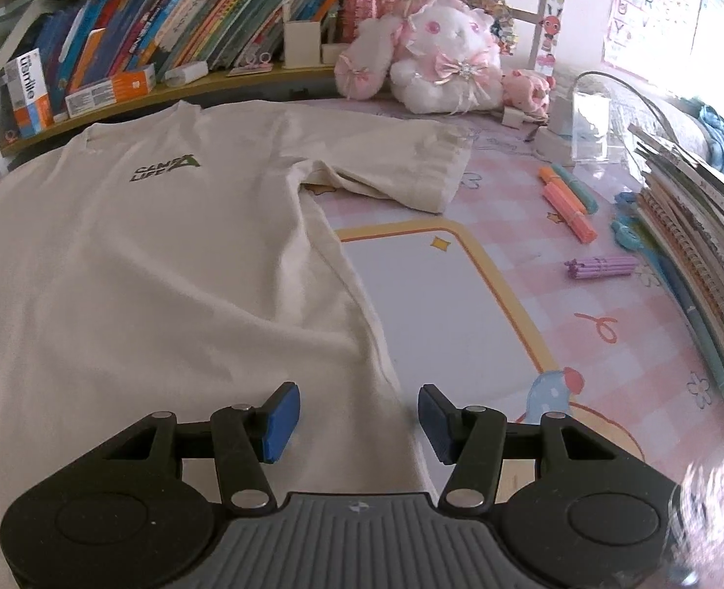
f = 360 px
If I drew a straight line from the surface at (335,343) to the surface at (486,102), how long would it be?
0.404m
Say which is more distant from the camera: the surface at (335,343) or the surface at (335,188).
The surface at (335,188)
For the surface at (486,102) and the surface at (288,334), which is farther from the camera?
The surface at (486,102)
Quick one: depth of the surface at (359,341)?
0.188m
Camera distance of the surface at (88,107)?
0.388m
